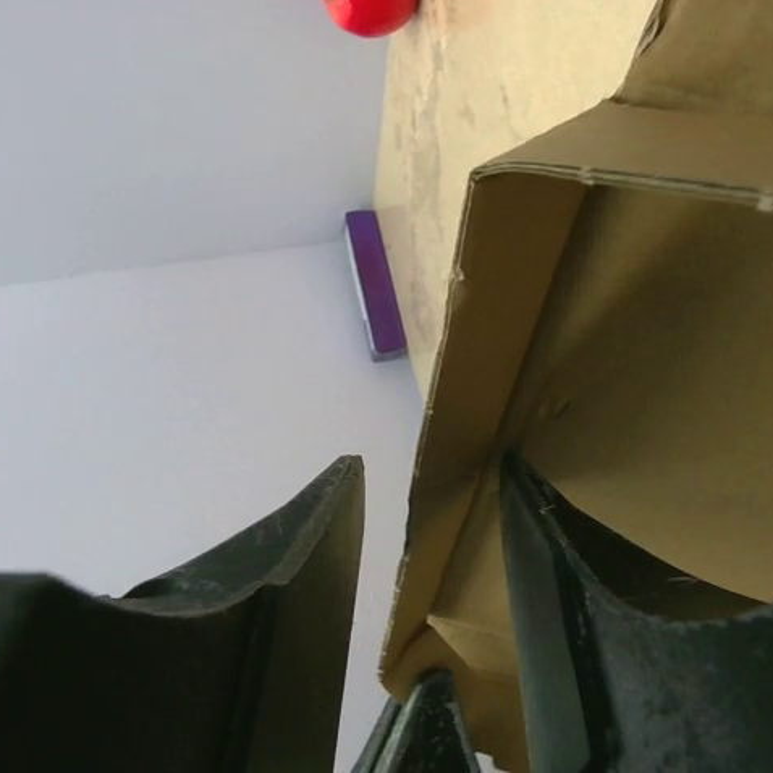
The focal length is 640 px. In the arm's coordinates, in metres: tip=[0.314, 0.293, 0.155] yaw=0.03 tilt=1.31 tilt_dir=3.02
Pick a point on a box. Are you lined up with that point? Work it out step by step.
Box: at (650, 327)
Where the gripper would land if it went straight down: (524, 451)
Gap right in the picture ~ 0.002 m
Gap up in the picture ~ 0.034 m
Picture right, in the arm's axes = (cos(yaw), sin(yaw)) = (cos(0.03), sin(0.03)) = (1.000, 0.030)
Picture up, in the arm's axes = (-sin(yaw), cos(yaw)) = (-0.030, 1.000)
Move = gap right * picture right + gap up * picture up = 0.002 * (1.000, 0.030) + 0.034 * (-0.030, 1.000) = (0.001, 0.034) m
New position = tip + move = (0.314, 0.293) + (0.001, 0.034) = (0.315, 0.327) m
Distance to move = sqrt(0.001**2 + 0.034**2) = 0.034 m
Lined up (within 0.02 m)? 0.034 >= 0.02, so no
